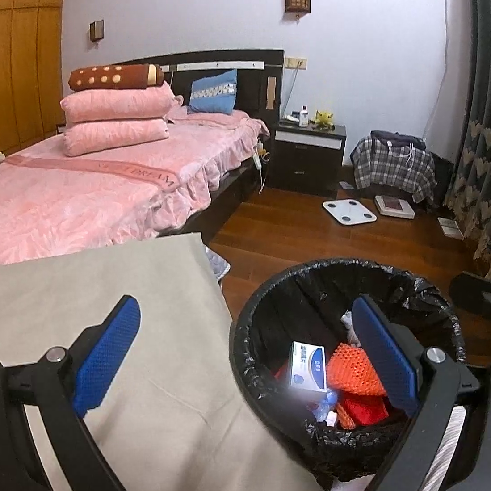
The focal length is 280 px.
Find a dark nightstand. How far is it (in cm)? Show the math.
Pixel: (309, 156)
Endpoints: (271, 154), (343, 161)
Apparent size = √((343 - 271)² + (161 - 154)²) = 72 px
True size ≈ 50.0 cm
Distance from the camera = focal length × true size / apparent size = 280 × 50.0 / 72 = 194.4 cm
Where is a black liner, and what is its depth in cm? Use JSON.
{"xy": [244, 334], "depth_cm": 32.9}
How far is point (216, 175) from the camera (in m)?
1.333
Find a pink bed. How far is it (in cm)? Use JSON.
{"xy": [74, 196], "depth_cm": 82.2}
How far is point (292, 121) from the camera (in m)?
1.901
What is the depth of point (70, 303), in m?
0.373
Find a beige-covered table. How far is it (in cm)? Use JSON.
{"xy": [65, 303], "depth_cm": 37.1}
